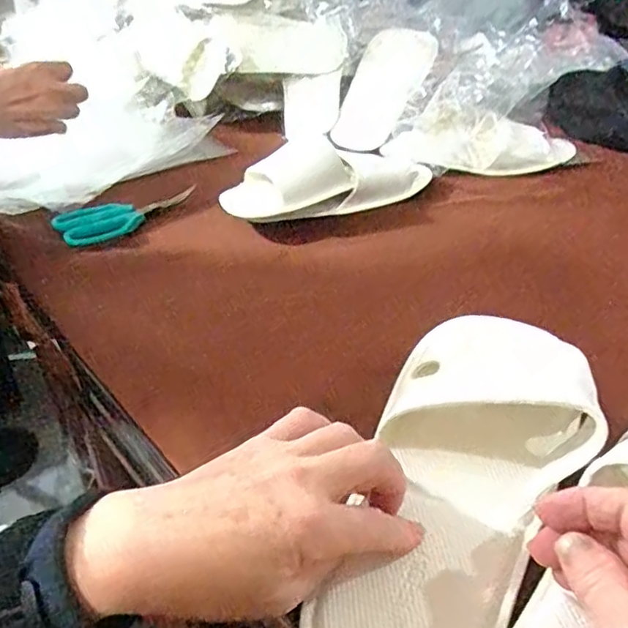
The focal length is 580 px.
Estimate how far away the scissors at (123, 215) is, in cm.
62.5
